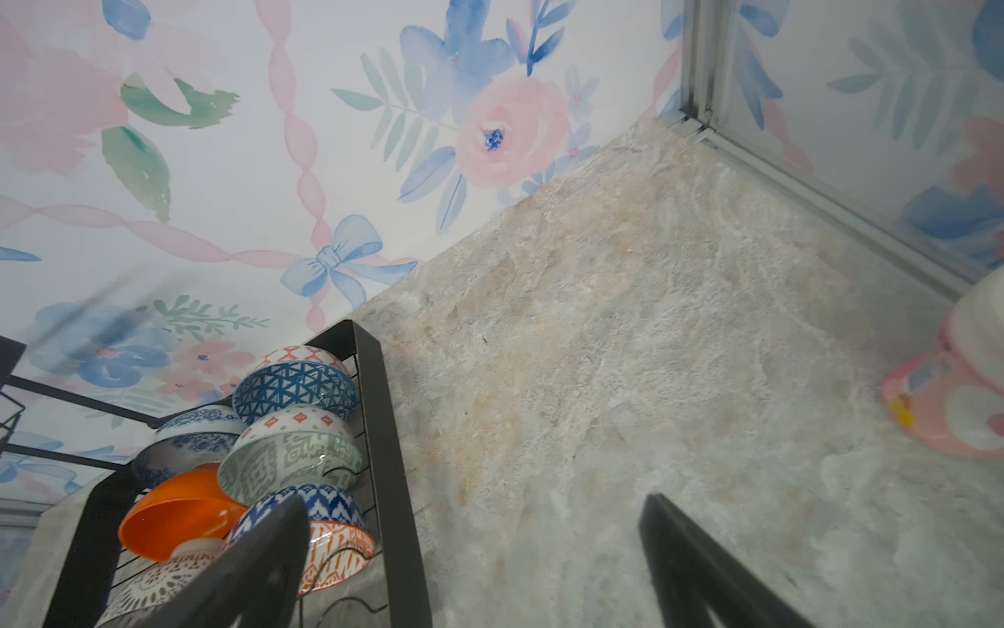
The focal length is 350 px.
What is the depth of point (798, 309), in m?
0.280
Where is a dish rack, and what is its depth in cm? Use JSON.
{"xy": [395, 607], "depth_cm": 23.4}
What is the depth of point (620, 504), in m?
0.265
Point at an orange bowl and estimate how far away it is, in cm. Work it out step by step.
Location: (169, 524)
Edge pixels: (122, 544), (225, 495)
Size in the image = sqrt((225 - 122)^2 + (544 - 495)^2) = 114 px
Real size ≈ 10.4 cm
Depth = focal length * real size / size in the image = 350 * 10.4 / 114 = 31.9 cm
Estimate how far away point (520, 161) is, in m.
0.453
